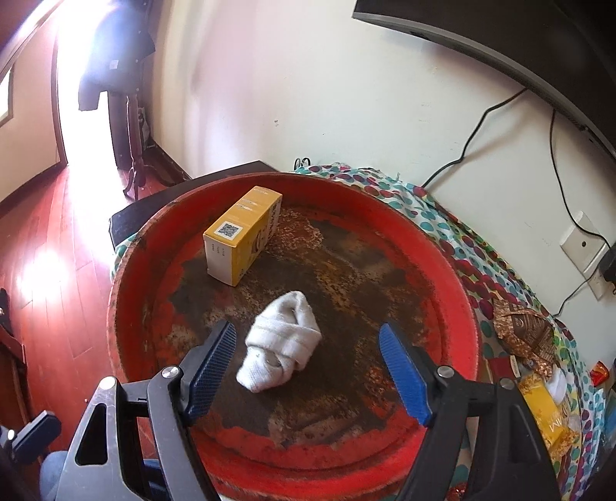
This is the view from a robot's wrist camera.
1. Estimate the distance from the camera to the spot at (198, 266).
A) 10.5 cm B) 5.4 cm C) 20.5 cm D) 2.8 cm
C)
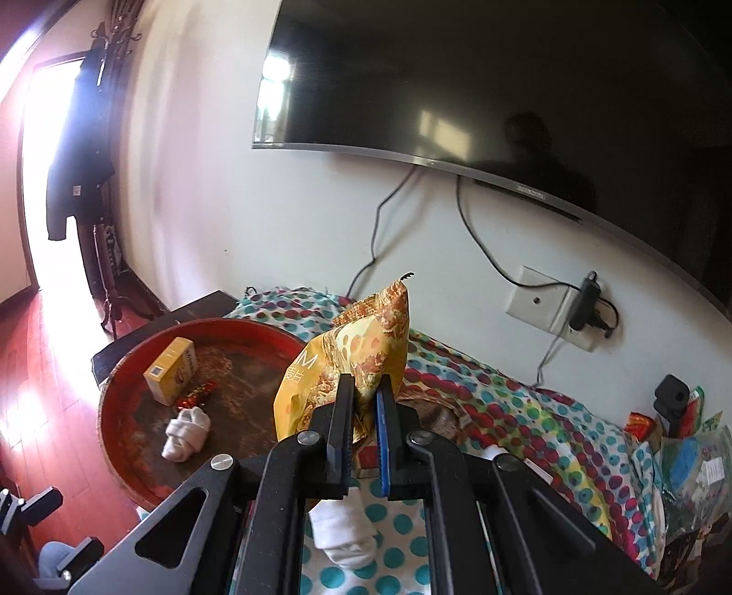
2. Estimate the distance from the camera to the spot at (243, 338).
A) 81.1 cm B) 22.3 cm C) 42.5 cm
C)
